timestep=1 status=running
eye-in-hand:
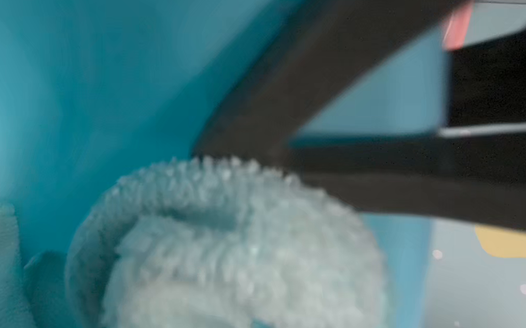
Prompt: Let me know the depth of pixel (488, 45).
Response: 7.9 cm

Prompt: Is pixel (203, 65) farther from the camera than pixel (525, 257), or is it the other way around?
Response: pixel (525, 257)

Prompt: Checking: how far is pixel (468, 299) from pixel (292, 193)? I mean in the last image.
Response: 59.2 cm

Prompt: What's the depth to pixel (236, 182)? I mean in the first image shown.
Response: 6.3 cm

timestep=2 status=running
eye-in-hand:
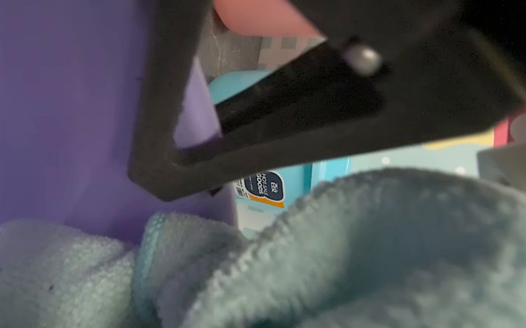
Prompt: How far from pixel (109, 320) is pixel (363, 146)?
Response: 7.1 cm

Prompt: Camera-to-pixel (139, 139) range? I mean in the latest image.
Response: 9.1 cm

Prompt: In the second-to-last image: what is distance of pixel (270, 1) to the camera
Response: 5.2 cm

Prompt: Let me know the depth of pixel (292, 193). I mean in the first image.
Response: 6.3 cm

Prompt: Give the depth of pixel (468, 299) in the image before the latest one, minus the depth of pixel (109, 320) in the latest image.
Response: 47.7 cm

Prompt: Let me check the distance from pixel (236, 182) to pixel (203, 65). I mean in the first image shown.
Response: 2.1 cm

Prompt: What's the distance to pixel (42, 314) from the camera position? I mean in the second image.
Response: 7.7 cm

